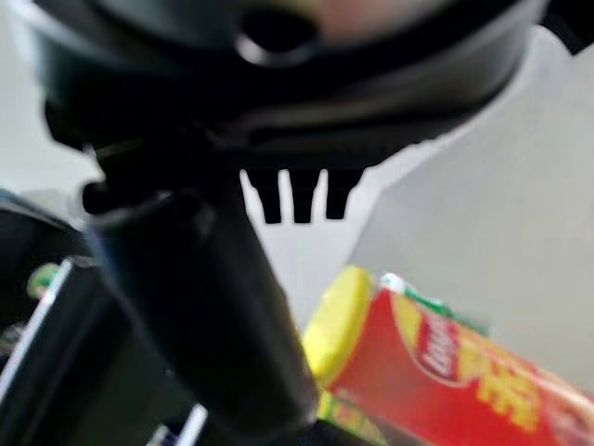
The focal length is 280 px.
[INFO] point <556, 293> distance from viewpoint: 237 mm
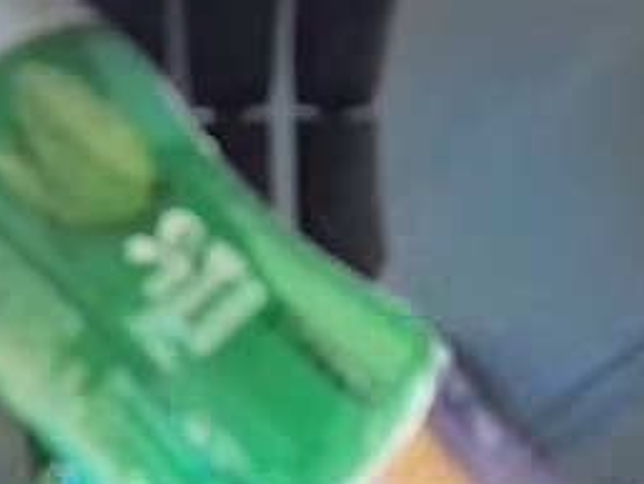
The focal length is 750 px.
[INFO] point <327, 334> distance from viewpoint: 101 mm
